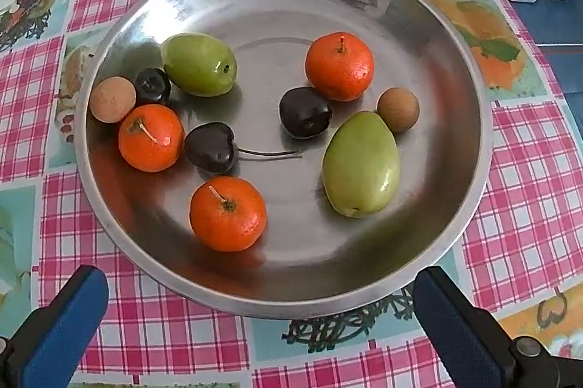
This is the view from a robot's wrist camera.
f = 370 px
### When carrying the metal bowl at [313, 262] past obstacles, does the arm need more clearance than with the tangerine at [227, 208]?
yes

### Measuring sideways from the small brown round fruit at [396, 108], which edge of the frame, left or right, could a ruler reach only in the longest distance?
left

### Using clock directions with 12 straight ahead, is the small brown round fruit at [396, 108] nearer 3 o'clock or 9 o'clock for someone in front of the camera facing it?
9 o'clock

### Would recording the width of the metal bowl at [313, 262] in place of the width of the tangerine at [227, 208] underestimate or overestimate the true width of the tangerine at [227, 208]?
overestimate

